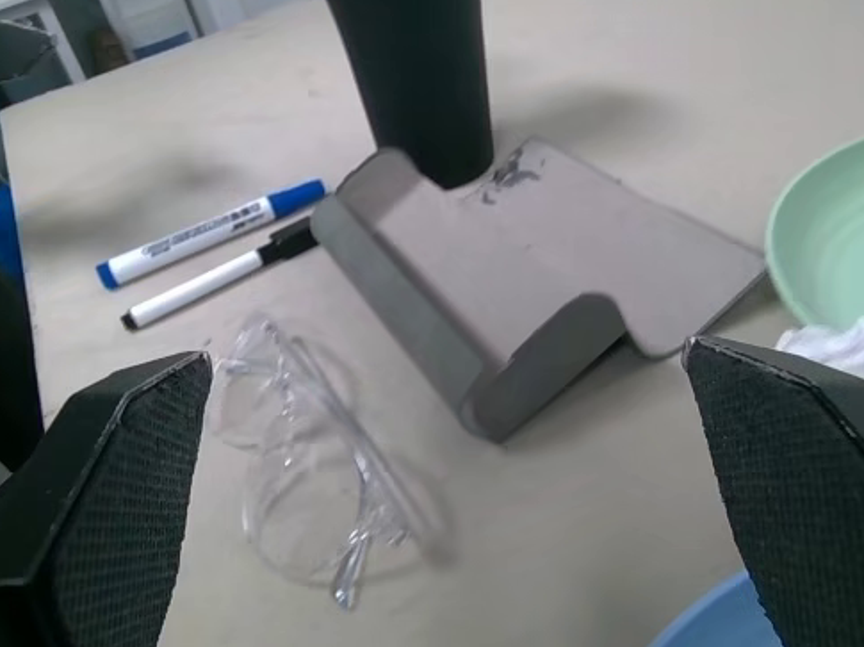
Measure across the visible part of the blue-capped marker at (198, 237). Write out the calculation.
Real size ≈ 12.8 cm
Edge pixels: (100, 279), (323, 184)
Size in pixels = √((323 - 100)² + (279 - 184)²) = 242 px
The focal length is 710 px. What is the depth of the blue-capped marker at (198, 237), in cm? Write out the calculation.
Depth = focal length × real size / size in pixels = 710 × 12.8 / 242 = 37.6 cm
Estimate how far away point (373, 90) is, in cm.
34.0
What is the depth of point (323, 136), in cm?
46.3
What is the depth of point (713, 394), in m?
0.095
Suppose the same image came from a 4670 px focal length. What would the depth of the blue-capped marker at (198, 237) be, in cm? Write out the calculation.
Depth = focal length × real size / size in pixels = 4670 × 12.8 / 242 = 247.0 cm
